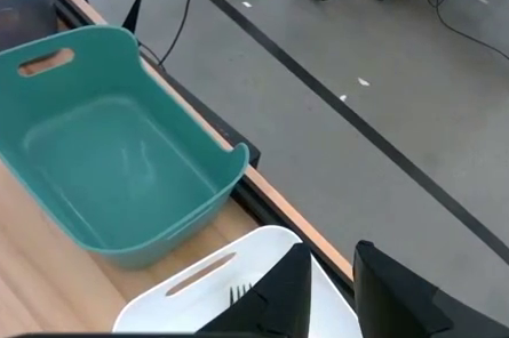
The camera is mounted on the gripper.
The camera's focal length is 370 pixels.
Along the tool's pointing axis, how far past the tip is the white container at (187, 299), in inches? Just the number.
5.4
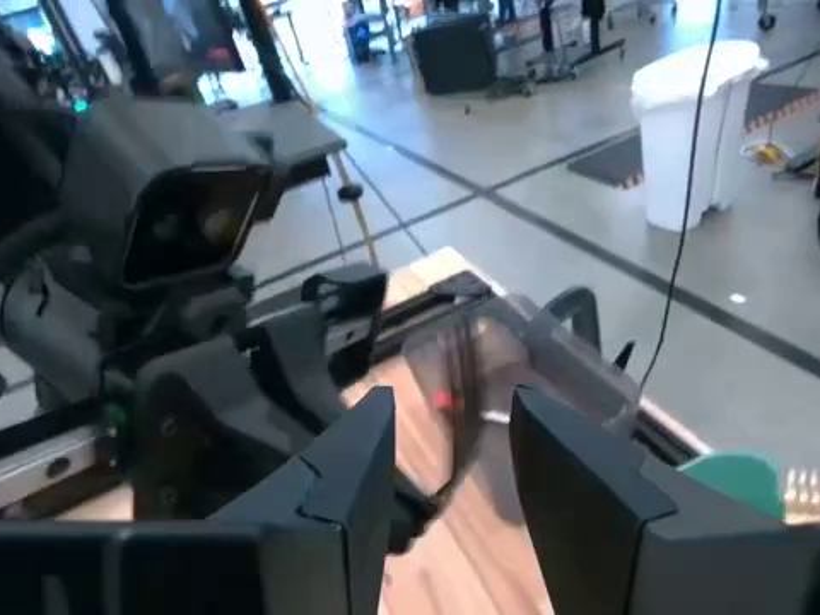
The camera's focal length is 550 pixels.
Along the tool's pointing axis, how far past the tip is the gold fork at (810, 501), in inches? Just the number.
7.2
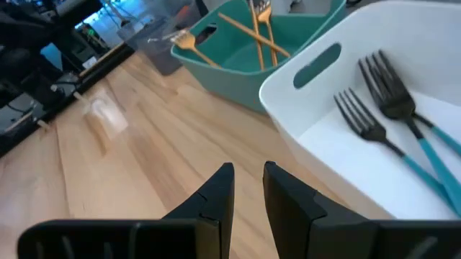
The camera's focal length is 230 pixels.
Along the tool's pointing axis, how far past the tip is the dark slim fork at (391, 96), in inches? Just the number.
4.2
